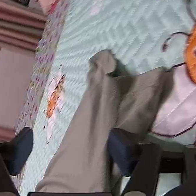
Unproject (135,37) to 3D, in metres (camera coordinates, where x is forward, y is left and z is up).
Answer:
(0.192, -0.034, 0.053)

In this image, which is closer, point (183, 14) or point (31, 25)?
point (183, 14)

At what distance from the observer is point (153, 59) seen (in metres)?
0.157

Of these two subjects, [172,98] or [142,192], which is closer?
[142,192]

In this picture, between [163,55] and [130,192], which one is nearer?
[130,192]

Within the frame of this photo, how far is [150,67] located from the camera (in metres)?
0.159

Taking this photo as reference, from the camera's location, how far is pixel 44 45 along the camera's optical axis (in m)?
1.032

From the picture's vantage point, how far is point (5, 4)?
186.8cm

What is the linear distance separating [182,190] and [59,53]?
51.0cm

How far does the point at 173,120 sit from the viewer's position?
12.4cm

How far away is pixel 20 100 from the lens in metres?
2.169

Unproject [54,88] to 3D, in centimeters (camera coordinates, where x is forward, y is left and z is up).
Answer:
(48.9, 9.8, 2.1)

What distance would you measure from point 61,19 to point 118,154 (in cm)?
69.7

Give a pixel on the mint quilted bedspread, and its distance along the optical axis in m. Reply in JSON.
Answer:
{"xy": [127, 18], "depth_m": 0.215}

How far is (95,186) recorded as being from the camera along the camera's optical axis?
0.163m

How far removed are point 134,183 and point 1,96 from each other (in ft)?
7.416

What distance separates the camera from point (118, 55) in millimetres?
213

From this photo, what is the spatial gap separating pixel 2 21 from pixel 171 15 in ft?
7.112
